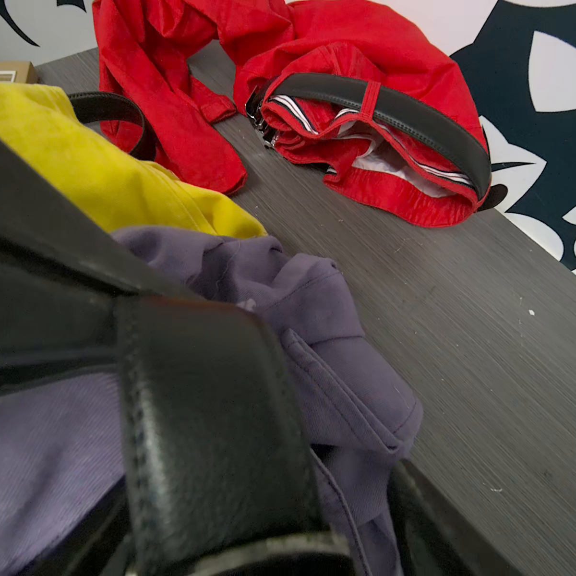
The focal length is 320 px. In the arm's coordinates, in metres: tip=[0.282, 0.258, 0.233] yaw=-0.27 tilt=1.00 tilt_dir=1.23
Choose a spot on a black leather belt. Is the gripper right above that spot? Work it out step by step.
Black leather belt: pixel (402, 111)
Spot straight below the gripper: (251, 488)
Offset right in the picture: about 0.125 m
Offset up in the picture: about 0.298 m
Picture right, in the arm's axes = (cos(yaw), sin(yaw)) = (cos(-0.27), sin(-0.27)) = (0.964, -0.267)
Picture up, in the arm's axes = (-sin(yaw), cos(yaw)) = (0.267, 0.964)
Move = offset right * picture right + offset up * picture up = 0.125 * (0.964, -0.267) + 0.298 * (0.267, 0.964) = (0.200, 0.254) m
Goal = tip + move = (0.282, 0.258) + (0.200, 0.254) = (0.482, 0.512) m
Length of the move = sqrt(0.200^2 + 0.254^2) = 0.323 m
Lined up (within 0.02 m)? 0.323 >= 0.02, so no
